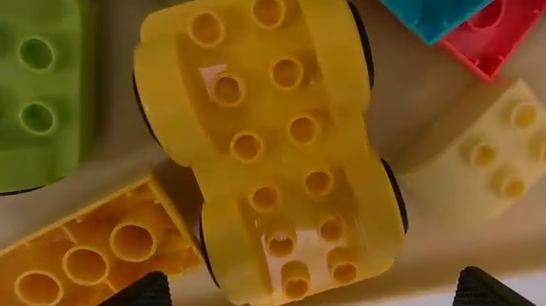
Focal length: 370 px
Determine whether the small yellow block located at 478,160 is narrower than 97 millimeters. Yep
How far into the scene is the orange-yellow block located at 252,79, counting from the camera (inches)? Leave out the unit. 3.8
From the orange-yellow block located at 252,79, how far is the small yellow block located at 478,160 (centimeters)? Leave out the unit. 7.4
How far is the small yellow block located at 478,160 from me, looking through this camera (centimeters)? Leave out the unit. 11.7
